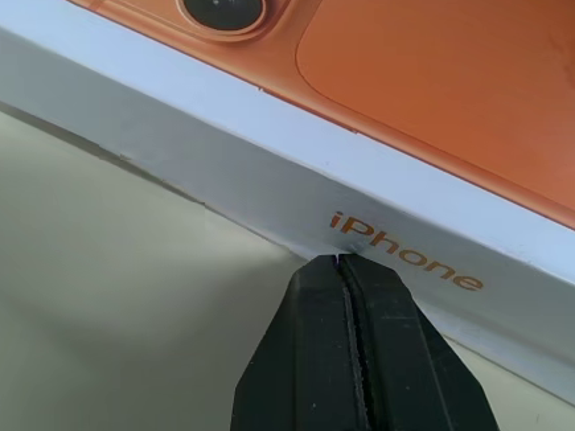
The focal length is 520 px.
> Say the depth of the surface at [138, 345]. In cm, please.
~9.7 centimeters
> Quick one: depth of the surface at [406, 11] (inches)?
~3.8 inches
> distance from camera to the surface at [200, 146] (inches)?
~3.5 inches
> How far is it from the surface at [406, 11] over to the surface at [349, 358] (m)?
~0.067 meters
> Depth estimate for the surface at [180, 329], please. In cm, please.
~9.9 centimeters
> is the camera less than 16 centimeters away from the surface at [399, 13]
yes
